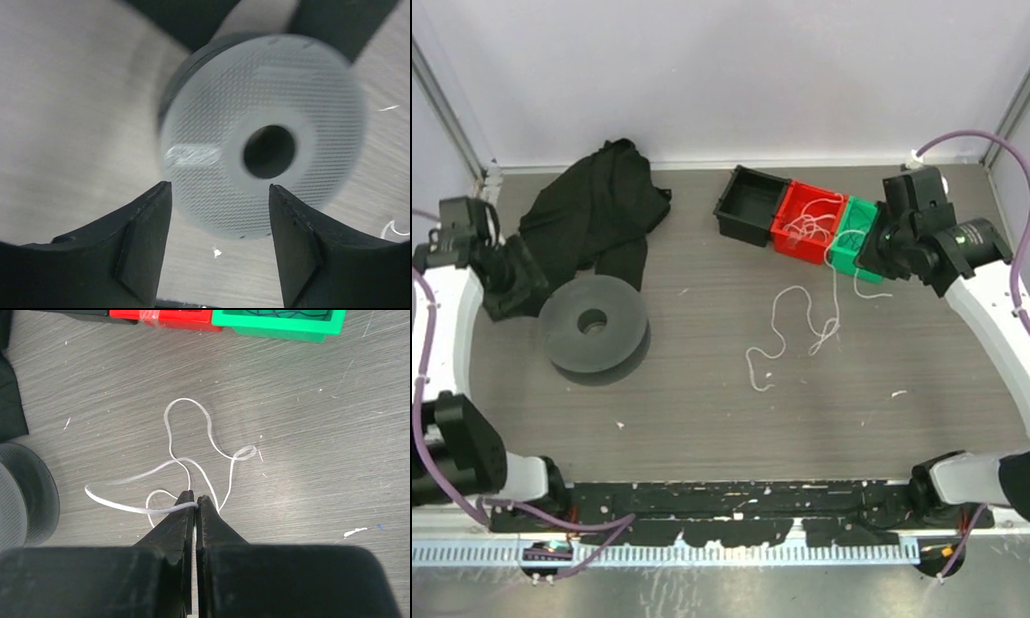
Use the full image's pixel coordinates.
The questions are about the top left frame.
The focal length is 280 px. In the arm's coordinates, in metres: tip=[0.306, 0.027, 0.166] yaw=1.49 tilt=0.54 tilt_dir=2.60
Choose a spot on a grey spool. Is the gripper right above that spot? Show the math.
Grey spool: pixel (261, 135)
Where the gripper would land: (193, 138)
Error right in the picture ≈ 0.065 m
Error up in the picture ≈ -0.007 m
Picture right, in the arm's axes = (cos(yaw), sin(yaw)) = (cos(1.49), sin(1.49)) = (0.081, 0.997)
Picture up, in the arm's axes = (-sin(yaw), cos(yaw)) = (-0.997, 0.081)
Move = error right × picture right + error up × picture up = 0.065 × (0.081, 0.997) + (-0.007) × (-0.997, 0.081) = (0.012, 0.064) m
New position = tip + move = (0.306, 0.027) + (0.012, 0.064) = (0.318, 0.091) m
Distance to move = √(0.012² + 0.064²) = 0.065 m
Lined up (within 0.02 m)? 0.065 ≥ 0.02, so no
